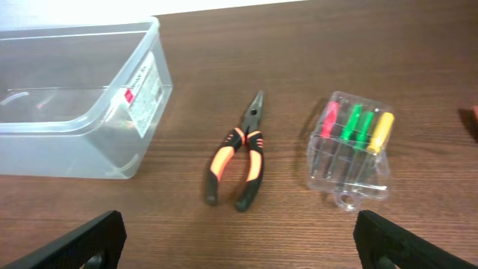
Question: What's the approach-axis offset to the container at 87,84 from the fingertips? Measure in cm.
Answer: 31.5 cm

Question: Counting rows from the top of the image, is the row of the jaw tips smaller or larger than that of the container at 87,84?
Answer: larger

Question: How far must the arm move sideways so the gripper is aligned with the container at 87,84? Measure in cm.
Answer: 24.6 cm to the left

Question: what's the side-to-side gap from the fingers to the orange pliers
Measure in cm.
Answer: 0.8 cm to the right

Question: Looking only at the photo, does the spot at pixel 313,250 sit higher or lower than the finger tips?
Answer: lower

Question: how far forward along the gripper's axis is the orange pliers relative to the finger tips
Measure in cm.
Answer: 18.0 cm

